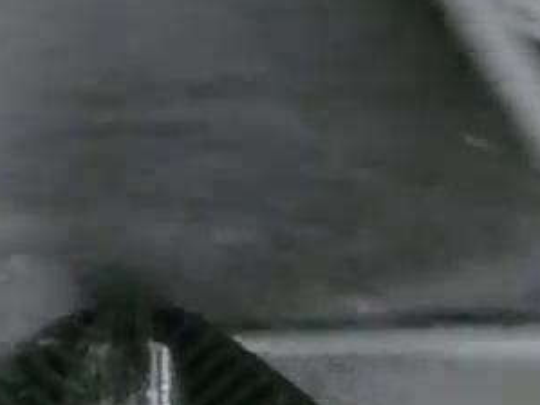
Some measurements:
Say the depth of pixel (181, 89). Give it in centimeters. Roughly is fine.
Approximately 9cm

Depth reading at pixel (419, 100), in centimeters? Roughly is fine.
Approximately 10cm

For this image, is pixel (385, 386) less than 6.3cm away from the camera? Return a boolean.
False

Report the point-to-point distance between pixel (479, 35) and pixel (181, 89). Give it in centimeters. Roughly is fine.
Approximately 3cm

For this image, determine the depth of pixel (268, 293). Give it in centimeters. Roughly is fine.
Approximately 12cm

